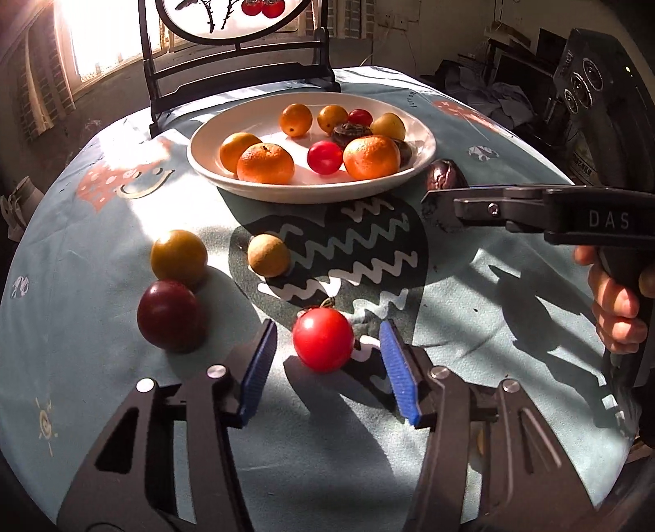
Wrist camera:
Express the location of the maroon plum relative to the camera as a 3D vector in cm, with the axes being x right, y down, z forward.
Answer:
[-7.9, 2.8, 10.6]
